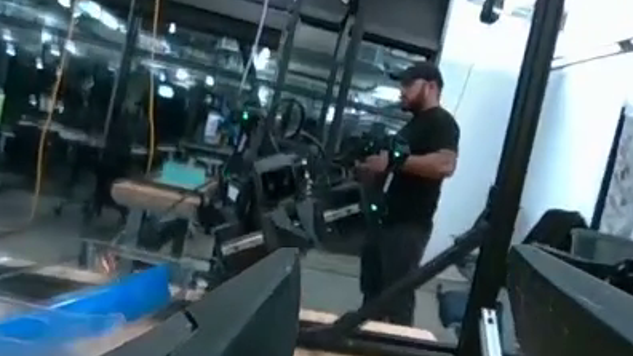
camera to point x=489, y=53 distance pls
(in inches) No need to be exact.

169 in.

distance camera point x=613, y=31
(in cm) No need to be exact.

367 cm.

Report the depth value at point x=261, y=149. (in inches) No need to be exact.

27 in.

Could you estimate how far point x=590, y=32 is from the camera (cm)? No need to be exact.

379 cm.

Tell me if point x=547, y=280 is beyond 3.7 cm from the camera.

Yes.

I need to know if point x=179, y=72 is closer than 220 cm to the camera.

No.

